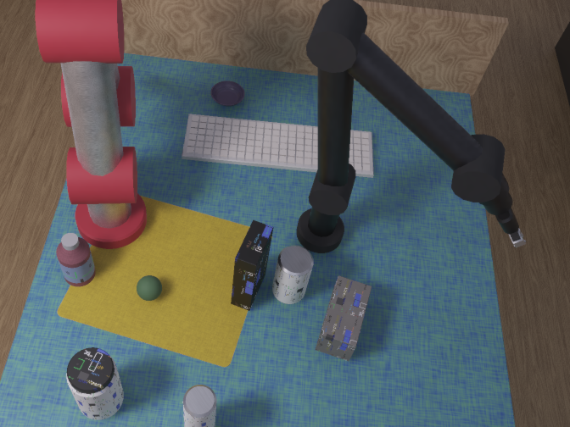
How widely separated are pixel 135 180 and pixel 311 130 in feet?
1.57

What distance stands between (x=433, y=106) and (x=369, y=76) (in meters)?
0.11

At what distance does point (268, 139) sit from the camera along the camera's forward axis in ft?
4.90

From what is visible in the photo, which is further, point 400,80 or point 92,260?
point 92,260

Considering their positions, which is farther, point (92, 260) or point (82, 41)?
point (92, 260)

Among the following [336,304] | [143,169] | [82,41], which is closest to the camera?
[82,41]

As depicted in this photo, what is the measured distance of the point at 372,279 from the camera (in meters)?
1.33

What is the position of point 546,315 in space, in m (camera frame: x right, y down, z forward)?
(0.814, 0.318, 2.065)

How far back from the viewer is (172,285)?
1.27 metres

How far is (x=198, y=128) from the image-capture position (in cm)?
149.5

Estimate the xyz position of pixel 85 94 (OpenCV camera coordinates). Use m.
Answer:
(-0.323, -0.193, 1.037)

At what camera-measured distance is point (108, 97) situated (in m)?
1.06

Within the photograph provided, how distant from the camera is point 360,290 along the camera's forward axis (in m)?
1.23

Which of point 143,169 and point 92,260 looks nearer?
point 92,260

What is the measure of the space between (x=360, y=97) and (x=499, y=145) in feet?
2.06

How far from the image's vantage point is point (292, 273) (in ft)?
3.88

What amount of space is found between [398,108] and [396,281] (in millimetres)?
465

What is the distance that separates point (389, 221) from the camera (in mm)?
1421

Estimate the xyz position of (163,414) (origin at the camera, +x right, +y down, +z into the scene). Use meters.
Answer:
(-0.213, 0.353, 1.129)

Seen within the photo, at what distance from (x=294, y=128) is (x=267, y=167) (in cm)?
12.7

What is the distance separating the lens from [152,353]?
3.903 feet

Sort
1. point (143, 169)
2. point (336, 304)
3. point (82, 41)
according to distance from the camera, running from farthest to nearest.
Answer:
1. point (143, 169)
2. point (336, 304)
3. point (82, 41)
